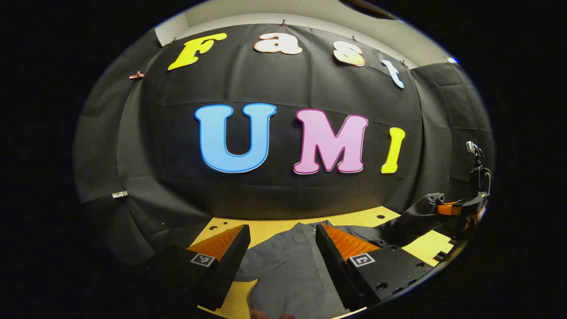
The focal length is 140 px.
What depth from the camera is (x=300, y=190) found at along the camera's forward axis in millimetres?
651

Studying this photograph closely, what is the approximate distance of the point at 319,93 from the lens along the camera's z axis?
543 millimetres

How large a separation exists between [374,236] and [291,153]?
23.18 inches

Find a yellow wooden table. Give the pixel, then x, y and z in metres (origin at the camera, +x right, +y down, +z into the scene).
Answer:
[266, 228], at (-0.084, 0.375, 0.643)

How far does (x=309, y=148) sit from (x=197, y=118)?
0.499m

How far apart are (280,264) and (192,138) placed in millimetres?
653

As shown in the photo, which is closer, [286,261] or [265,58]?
[286,261]

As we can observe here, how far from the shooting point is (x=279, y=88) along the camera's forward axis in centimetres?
52.2

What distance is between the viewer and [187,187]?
22.49 inches

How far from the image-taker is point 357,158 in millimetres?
621

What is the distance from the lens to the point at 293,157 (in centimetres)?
59.8

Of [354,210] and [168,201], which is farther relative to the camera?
[354,210]

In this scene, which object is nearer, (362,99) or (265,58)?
(265,58)

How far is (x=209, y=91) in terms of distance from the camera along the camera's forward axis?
1.561 feet

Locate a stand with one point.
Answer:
[474, 150]

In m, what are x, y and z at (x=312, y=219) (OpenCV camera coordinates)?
(0.168, 0.358, 0.729)

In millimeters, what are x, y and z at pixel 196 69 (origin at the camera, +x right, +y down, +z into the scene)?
(-408, -504, 432)

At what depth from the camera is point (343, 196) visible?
68.9 centimetres

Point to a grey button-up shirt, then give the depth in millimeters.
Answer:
[288, 266], 359 millimeters

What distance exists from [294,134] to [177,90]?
61.1 centimetres
